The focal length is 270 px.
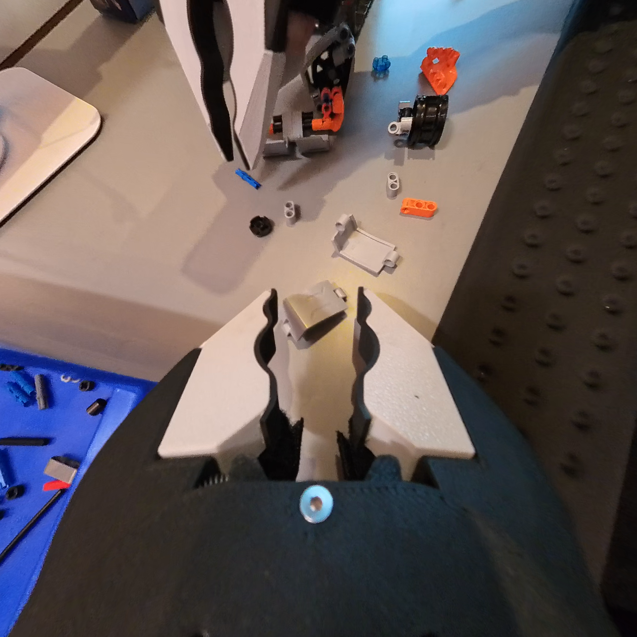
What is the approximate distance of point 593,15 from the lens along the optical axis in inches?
8.18

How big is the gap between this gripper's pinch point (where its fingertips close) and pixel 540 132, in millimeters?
192

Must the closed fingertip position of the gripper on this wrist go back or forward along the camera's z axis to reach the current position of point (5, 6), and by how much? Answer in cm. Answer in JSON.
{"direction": "forward", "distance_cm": 17.3}

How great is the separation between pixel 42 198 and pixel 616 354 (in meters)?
0.419

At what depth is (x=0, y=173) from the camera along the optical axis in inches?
9.35

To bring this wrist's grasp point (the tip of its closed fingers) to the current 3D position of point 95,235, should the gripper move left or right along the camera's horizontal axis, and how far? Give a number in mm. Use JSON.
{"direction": "left", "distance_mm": 178}

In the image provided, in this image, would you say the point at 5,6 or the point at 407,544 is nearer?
the point at 407,544

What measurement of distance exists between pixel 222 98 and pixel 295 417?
0.198 metres

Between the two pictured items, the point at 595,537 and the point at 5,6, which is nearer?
the point at 595,537

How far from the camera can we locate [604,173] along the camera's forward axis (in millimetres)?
166

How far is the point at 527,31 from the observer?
0.235 metres

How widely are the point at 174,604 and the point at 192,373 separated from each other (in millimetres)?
53

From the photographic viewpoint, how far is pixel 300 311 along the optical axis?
0.159m

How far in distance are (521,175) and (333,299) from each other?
0.490 ft

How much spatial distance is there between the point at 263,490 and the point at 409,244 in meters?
0.177

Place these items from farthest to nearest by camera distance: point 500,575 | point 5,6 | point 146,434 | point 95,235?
point 5,6
point 95,235
point 146,434
point 500,575

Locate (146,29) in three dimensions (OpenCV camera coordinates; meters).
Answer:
(-0.184, -0.310, 0.286)

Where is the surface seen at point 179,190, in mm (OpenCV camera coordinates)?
(-114, -105, 220)

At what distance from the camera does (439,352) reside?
9.0 centimetres

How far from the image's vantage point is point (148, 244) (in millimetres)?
207

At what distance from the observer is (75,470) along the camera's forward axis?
0.154 metres

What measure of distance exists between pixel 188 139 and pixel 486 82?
0.844 ft

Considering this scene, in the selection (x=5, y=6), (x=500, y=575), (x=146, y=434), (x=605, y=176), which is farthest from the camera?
(x=5, y=6)

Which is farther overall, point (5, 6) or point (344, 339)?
point (5, 6)

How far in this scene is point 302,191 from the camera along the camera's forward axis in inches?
8.21

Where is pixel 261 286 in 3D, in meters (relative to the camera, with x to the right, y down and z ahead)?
(-0.040, -0.023, 0.189)

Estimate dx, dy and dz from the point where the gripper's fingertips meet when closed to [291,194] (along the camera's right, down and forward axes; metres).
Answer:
(-0.021, -0.082, 0.057)
